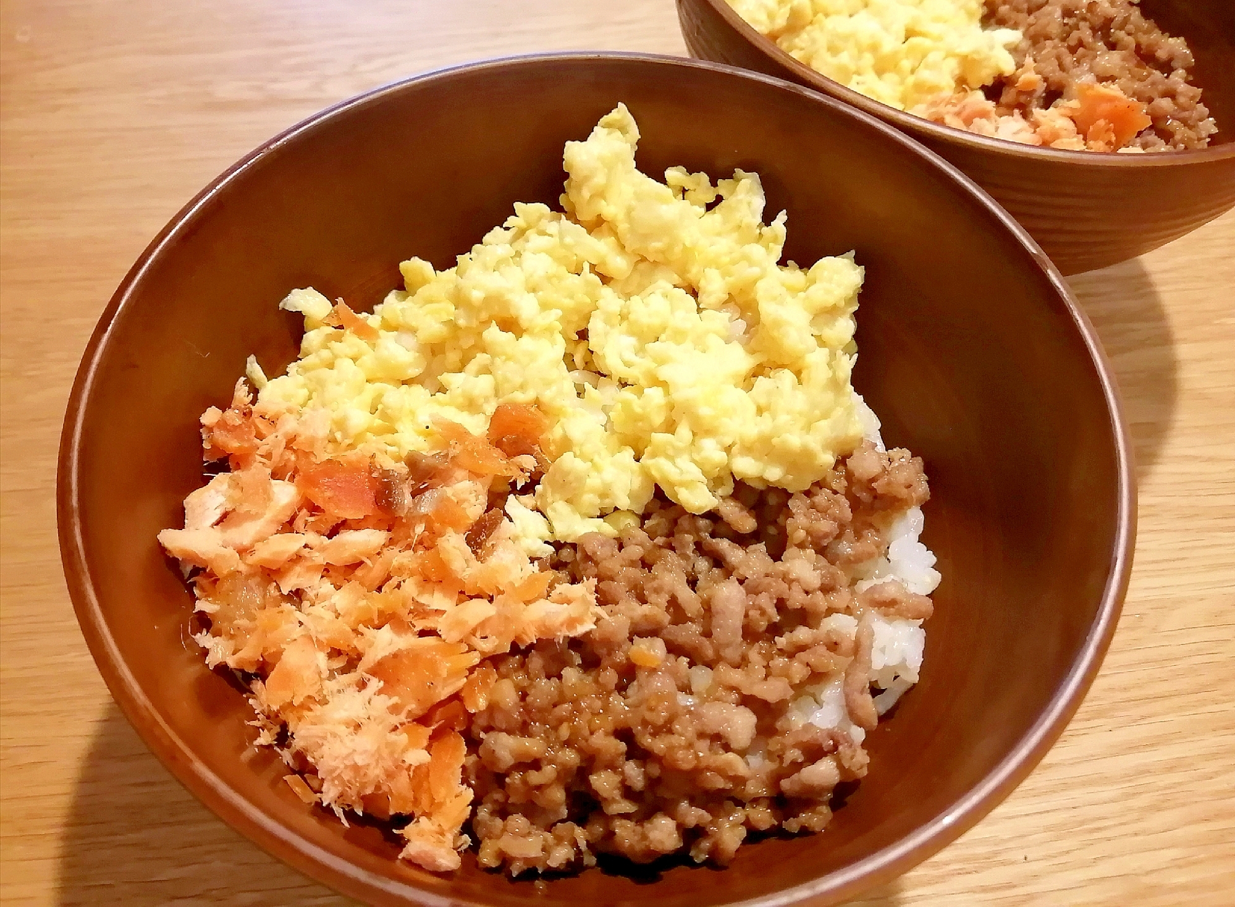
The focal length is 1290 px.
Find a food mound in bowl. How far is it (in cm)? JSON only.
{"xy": [573, 537], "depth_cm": 19.2}
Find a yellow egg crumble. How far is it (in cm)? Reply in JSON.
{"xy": [605, 345], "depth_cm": 20.3}
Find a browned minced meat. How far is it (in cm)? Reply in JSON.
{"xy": [694, 681], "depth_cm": 18.4}
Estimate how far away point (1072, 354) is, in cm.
18.3
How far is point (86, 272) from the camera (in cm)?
24.7
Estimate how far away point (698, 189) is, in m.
0.211
